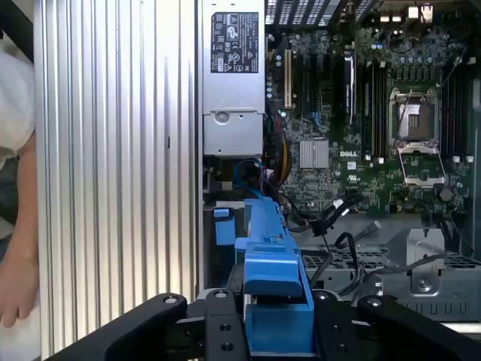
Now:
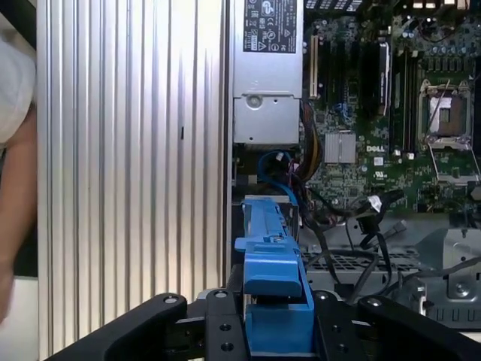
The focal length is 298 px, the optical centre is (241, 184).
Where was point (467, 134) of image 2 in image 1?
[436, 138]
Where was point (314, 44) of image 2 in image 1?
[288, 58]
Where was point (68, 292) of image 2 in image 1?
[66, 291]
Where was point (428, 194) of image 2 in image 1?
[399, 196]
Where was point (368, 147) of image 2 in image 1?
[342, 153]
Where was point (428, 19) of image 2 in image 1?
[395, 32]
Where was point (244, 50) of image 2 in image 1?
[212, 71]
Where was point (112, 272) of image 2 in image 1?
[106, 272]
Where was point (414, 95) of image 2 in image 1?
[384, 102]
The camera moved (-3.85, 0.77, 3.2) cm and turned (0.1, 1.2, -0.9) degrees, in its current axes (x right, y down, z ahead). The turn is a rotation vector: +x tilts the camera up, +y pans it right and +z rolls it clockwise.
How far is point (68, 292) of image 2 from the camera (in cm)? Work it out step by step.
Same point in image 1: (66, 291)
Lens distortion: small
With the camera's turn undone = (66, 291) rotated by (-0.1, -1.2, 0.9) degrees = (56, 290)
Parallax in x = 56 − 68 = -12 px
Pixels from centre = 56 − 241 = -185 px
Depth = (focal length × move right − pixels from centre × move ahead) / parallax = (298 × (-3.85) − (-185) × 3.2) / (-12) = (-1147.3 − (-592)) / (-12) = -555.3 / (-12) = 46.3 cm
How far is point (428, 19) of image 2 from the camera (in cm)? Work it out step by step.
Same point in image 1: (395, 32)
Lens distortion: small
With the camera's turn undone = (395, 32) rotated by (-0.1, -1.2, 0.9) degrees = (389, 37)
Parallax in x = 389 − 428 = -39 px
Pixels from centre = 389 − 241 = 148 px
Depth = (focal length × move right − pixels from centre × move ahead) / parallax = (298 × (-3.85) − 148 × 3.2) / (-39) = (-1147.3 − 473.6) / (-39) = -1620.9 / (-39) = 41.6 cm
